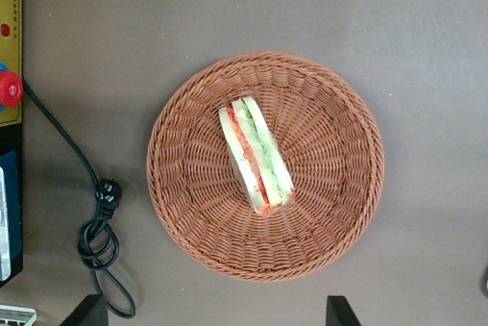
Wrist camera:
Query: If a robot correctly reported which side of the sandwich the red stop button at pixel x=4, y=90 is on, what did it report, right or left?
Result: Left.
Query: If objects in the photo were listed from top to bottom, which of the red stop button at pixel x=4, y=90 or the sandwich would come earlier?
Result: The red stop button.
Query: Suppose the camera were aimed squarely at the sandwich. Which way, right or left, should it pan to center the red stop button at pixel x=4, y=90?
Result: Left.
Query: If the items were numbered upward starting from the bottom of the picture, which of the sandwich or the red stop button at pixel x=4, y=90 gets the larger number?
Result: The red stop button.
